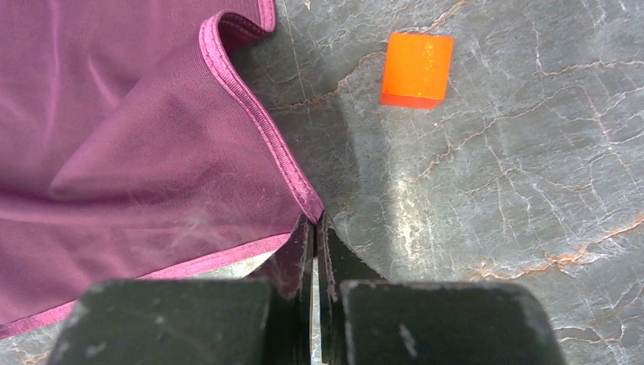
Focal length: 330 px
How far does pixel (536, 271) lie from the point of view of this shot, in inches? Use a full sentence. Measured from the camera, pixel (536, 271) is 6.1 inches away.
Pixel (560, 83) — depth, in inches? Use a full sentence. Along the camera's viewing axis, pixel (560, 83) is 5.8 inches out.
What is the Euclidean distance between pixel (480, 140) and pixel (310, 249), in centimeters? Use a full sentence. Between pixel (480, 140) and pixel (310, 249), the distance is 10.2 centimeters.
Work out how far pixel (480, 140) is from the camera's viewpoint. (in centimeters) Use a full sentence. Relative to the camera, pixel (480, 140) sits at a depth of 15.3 centimeters.
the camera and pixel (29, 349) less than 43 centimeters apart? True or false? True.
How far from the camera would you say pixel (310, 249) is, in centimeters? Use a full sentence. The distance from the camera to pixel (310, 249) is 10.3 centimeters.
